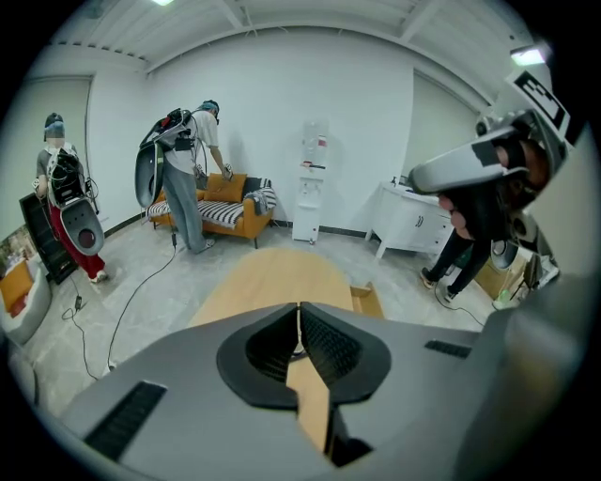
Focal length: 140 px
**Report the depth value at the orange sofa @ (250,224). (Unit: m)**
1.23 metres

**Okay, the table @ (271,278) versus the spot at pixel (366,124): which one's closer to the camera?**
the table @ (271,278)

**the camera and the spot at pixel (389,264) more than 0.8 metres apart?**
yes

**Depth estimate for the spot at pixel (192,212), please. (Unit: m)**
1.02 metres

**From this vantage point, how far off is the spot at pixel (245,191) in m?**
1.60 metres

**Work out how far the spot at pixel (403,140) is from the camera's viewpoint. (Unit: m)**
1.26 metres

